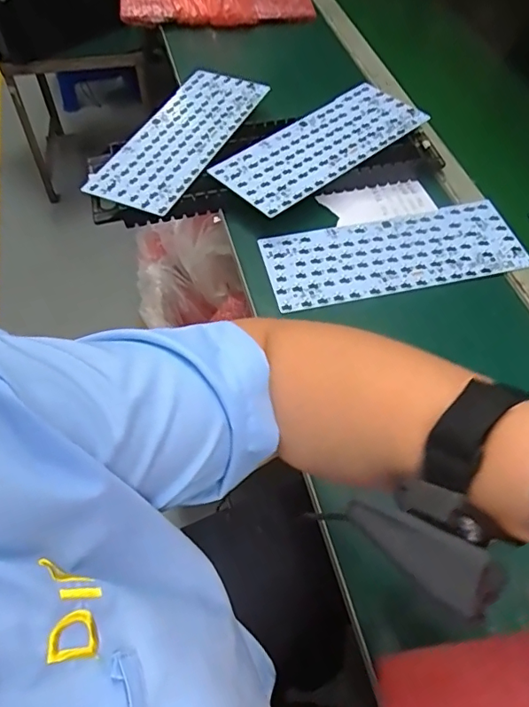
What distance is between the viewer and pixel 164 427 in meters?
0.253

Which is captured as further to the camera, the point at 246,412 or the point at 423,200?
the point at 423,200

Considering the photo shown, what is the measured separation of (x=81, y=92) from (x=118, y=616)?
2284mm

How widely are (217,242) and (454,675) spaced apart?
89.3cm

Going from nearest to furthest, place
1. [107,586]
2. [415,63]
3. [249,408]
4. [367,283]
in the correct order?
1. [107,586]
2. [249,408]
3. [367,283]
4. [415,63]

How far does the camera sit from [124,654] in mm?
208

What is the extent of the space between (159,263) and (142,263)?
42mm

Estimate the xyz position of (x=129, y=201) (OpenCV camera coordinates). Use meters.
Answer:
(-0.165, -0.185, 0.641)

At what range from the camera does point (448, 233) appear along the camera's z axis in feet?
2.121

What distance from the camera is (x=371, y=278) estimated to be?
23.85 inches

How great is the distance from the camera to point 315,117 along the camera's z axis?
736 millimetres

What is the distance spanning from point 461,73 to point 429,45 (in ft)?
0.630

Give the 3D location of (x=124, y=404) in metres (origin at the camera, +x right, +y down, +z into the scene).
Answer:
(-0.067, 0.024, 0.245)

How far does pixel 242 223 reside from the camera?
0.655 metres

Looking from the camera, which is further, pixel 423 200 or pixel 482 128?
pixel 482 128

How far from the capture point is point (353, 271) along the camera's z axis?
0.610m

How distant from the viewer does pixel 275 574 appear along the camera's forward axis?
0.592m

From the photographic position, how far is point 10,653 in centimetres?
17.9

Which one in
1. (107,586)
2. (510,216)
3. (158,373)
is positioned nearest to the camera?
(107,586)

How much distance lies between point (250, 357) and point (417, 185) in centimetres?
51.0

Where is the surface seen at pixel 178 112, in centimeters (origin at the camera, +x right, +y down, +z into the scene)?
(-12.2, -34.1, 74.7)

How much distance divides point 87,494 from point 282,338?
0.521ft

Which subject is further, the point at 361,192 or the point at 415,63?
the point at 415,63
